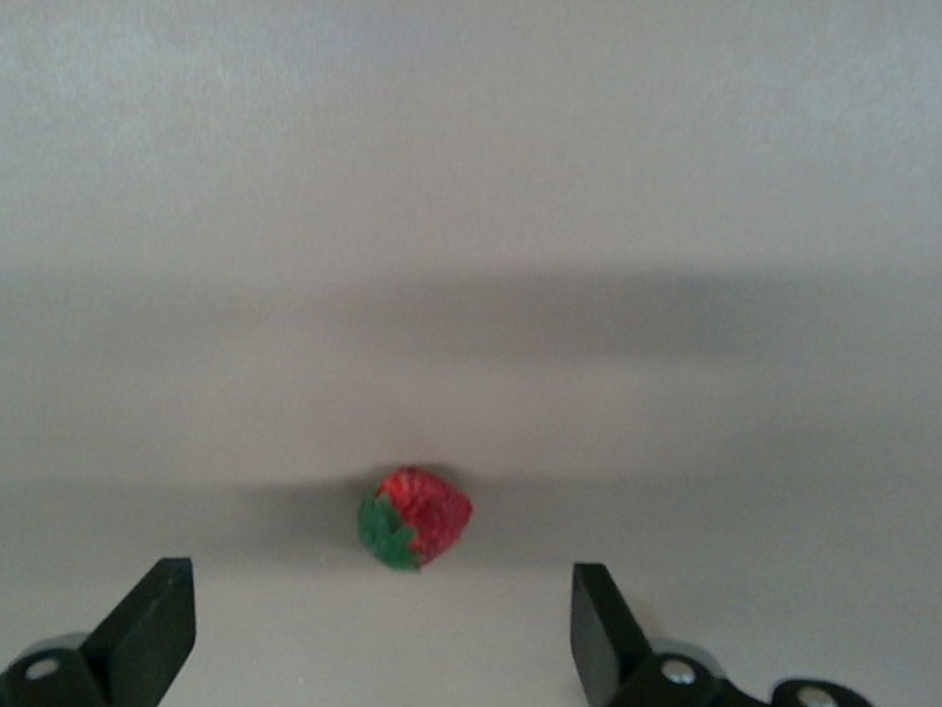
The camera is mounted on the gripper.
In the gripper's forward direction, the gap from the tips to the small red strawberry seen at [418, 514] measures 4 cm.
